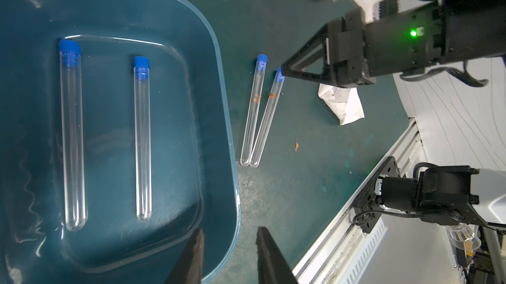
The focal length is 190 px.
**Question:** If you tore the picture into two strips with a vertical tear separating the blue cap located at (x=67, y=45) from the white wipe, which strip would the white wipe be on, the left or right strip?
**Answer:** right

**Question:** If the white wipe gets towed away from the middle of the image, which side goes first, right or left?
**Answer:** right

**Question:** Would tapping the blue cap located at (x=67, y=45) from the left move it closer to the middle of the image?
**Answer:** yes

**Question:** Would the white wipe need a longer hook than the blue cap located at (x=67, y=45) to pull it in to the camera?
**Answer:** yes

